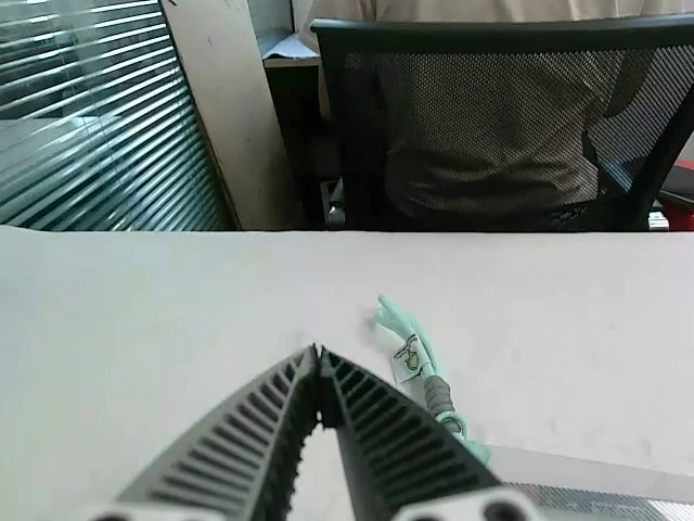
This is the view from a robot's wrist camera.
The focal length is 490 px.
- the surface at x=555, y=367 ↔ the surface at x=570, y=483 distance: 0.08 metres
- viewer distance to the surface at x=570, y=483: 0.25 metres
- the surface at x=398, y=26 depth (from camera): 0.55 metres
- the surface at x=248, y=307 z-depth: 0.42 metres
